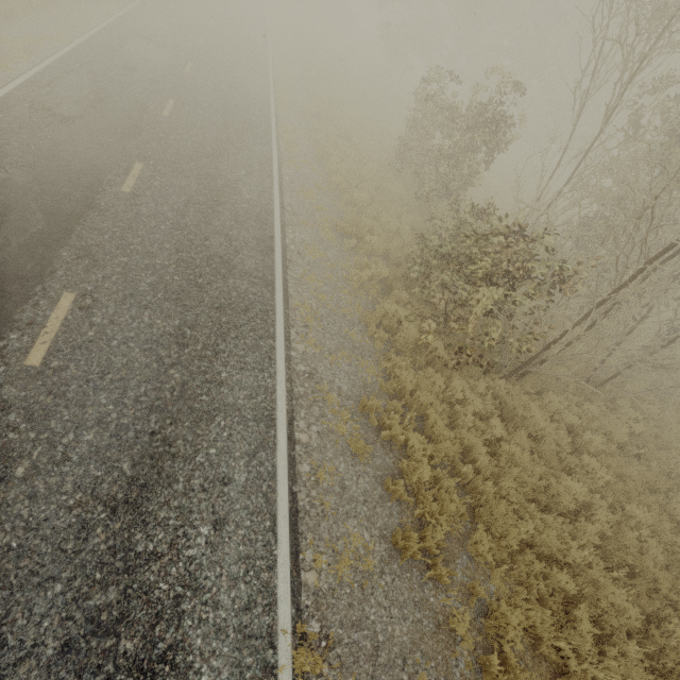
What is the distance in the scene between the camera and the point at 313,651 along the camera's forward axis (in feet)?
13.4

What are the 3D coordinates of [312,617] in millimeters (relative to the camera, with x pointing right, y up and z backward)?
(-347, -3559, -4355)

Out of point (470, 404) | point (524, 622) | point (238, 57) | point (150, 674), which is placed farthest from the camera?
point (238, 57)

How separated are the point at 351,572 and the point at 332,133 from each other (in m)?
16.6

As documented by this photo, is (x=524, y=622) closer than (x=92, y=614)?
No

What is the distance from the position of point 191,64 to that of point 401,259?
44.2 feet

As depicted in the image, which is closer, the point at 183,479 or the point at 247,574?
the point at 247,574

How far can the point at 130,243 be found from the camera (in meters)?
6.99

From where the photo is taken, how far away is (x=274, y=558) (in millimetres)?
4508

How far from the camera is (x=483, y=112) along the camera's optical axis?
37.2 feet

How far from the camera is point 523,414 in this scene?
7.95 meters

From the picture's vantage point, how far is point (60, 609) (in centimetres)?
348

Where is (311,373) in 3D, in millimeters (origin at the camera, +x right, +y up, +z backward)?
(-568, -676, -6863)

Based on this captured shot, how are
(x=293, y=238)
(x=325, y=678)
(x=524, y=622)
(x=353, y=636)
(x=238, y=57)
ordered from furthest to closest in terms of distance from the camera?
(x=238, y=57) > (x=293, y=238) > (x=524, y=622) > (x=353, y=636) > (x=325, y=678)

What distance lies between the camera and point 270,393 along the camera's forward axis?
19.9 feet

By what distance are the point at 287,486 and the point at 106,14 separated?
22970 millimetres

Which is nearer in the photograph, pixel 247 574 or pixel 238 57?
pixel 247 574

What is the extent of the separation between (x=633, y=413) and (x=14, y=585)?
1303cm

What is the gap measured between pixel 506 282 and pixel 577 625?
244 inches

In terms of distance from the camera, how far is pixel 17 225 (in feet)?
20.7

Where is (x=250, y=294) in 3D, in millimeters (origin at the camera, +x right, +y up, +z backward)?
(-1951, 981, -7387)

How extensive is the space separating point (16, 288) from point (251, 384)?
4049mm

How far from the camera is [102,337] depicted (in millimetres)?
5500
